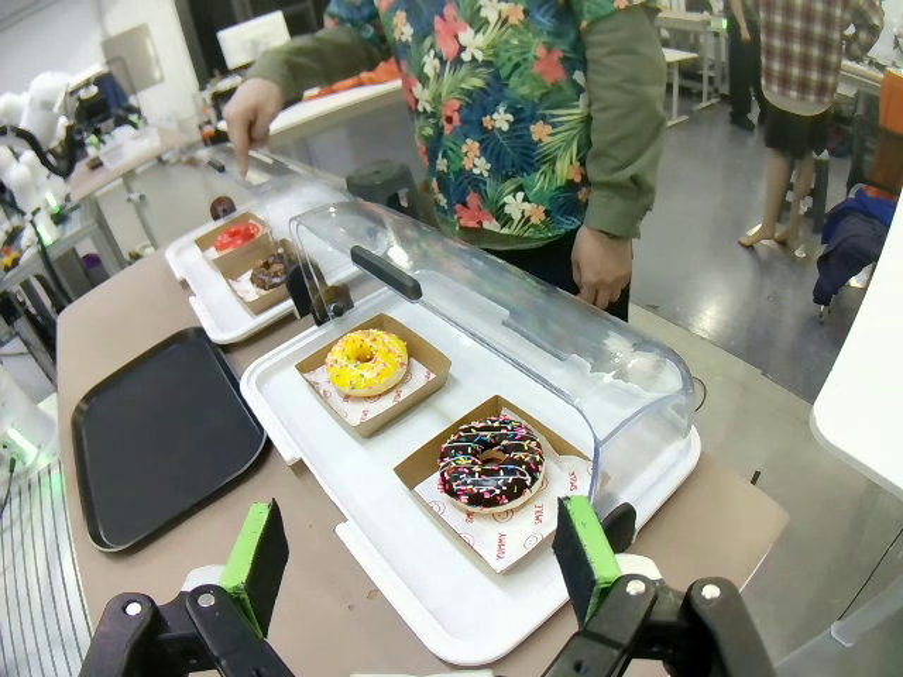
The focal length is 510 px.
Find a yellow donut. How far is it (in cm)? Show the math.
Position in the image: (368, 360)
Endpoints: (326, 363), (407, 363)
Size in pixels = 407 - 326 = 81 px
Physical size ~ 9.3 cm
Distance = focal length * physical size / size in pixels = 510 * 9.3 / 81 = 58.6 cm
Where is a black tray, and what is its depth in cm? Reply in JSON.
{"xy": [164, 430], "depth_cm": 57.8}
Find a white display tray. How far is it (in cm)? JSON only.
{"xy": [453, 600], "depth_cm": 38.0}
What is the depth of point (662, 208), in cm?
250.3
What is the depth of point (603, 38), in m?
0.50
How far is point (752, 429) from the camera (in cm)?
137.1
